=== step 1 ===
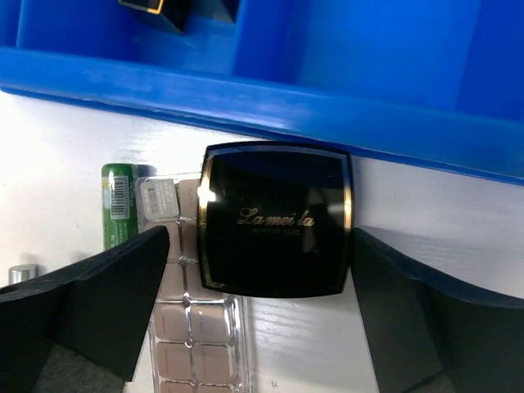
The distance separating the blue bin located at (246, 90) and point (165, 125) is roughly 4.3 inches.
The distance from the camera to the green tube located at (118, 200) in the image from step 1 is 6.4 inches.
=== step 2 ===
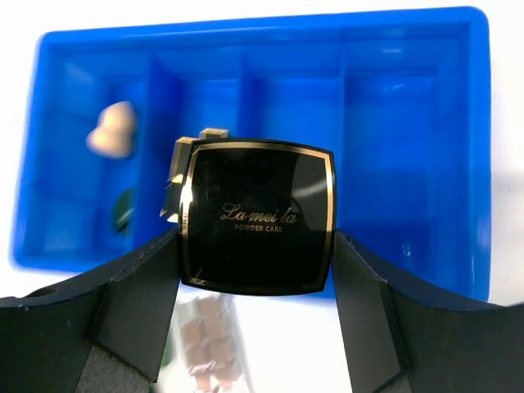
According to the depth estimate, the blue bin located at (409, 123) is 11.3 inches from the camera.
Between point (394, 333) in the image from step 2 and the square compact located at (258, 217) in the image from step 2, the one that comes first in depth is point (394, 333) in the image from step 2.
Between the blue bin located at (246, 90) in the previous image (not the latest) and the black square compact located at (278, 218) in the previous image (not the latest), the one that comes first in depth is the blue bin.
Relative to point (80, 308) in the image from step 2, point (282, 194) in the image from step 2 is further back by 2.5 inches.
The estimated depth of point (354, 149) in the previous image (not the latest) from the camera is 5.6 inches.
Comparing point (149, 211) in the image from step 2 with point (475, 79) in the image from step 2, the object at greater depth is point (149, 211) in the image from step 2.
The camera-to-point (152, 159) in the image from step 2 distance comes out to 11.2 inches.
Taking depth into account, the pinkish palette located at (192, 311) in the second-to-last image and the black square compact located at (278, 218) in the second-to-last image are 2.8 inches apart.
